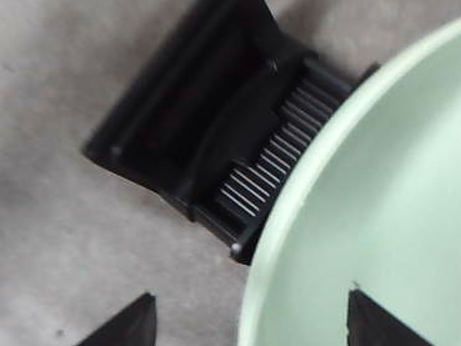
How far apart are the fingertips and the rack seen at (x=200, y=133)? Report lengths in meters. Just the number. 0.179
